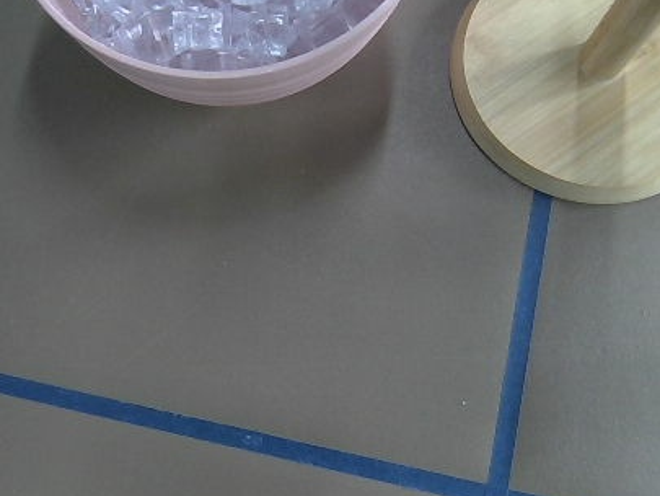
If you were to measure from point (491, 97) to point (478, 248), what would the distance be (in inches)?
3.21

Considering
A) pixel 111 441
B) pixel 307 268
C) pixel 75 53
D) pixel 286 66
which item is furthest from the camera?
pixel 75 53

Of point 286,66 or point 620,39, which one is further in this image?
point 620,39

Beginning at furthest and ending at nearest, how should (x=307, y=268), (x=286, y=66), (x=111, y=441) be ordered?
(x=307, y=268), (x=111, y=441), (x=286, y=66)

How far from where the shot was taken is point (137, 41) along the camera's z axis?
14.25 inches

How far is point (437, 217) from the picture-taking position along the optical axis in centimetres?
40.3

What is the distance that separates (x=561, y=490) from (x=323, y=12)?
0.840 ft

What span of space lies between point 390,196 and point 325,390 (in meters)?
0.109

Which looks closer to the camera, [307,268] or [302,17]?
[302,17]

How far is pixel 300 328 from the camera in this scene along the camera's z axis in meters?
0.384

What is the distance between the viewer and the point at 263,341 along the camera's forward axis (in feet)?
1.254

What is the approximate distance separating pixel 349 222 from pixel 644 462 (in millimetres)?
186

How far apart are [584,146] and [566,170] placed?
1.7 cm

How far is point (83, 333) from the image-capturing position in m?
0.380

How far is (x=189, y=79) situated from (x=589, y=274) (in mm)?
224

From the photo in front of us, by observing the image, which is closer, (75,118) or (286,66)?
(286,66)

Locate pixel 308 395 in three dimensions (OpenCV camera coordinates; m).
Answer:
(-0.011, 0.074, 0.375)

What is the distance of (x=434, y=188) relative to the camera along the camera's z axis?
40.8 centimetres

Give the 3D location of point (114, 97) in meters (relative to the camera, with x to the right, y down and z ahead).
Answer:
(-0.120, -0.084, 0.417)

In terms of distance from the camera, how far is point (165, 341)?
38.0 centimetres

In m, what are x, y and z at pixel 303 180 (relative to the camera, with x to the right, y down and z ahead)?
(-0.014, -0.036, 0.407)

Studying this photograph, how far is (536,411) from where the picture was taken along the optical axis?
0.377 meters

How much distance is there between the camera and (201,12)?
14.43 inches
